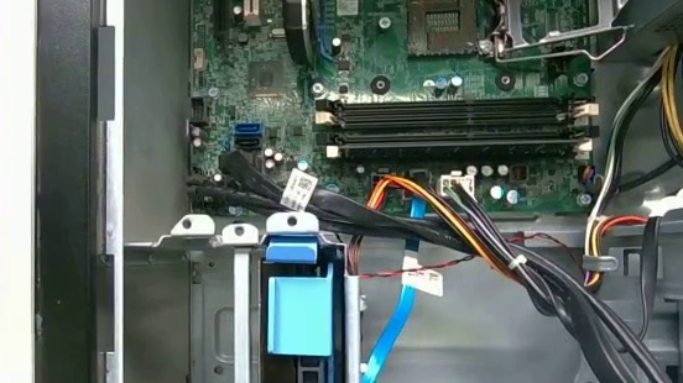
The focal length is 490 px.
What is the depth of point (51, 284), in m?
0.155
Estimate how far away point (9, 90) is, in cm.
34.9
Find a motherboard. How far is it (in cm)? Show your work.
Position in the image: (349, 64)
Opposite edges: (192, 77), (589, 77)
Apparent span = 589 - 192 = 397 px
Actual span: about 24.1 cm
Depth = focal length * actual span / apparent span = 490 * 24.1 / 397 = 29.7 cm
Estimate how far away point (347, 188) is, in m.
0.302
